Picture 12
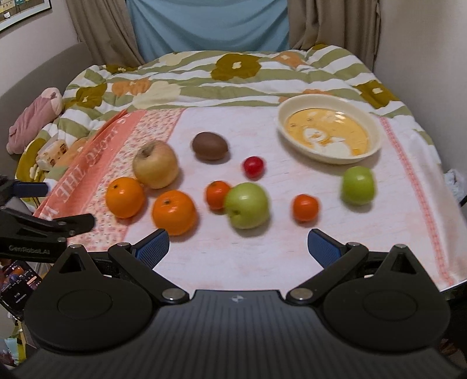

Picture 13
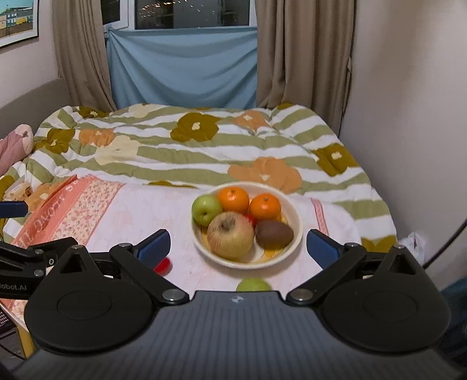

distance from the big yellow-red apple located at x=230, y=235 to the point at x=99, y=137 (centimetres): 105.4
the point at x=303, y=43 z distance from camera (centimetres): 105.3
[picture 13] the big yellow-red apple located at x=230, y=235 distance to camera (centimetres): 30.6
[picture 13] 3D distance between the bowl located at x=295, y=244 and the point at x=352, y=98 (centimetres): 127.6
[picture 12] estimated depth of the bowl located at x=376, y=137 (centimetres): 32.2
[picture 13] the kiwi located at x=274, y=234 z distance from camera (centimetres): 34.3
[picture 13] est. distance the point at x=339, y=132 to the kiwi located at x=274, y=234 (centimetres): 136.3
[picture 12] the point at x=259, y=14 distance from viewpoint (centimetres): 118.6
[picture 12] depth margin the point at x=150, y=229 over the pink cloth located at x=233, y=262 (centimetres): 3.8
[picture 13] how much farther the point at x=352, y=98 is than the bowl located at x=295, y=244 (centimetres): 87.7
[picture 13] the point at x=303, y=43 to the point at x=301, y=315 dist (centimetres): 136.5
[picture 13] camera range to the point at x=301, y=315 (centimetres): 4.8
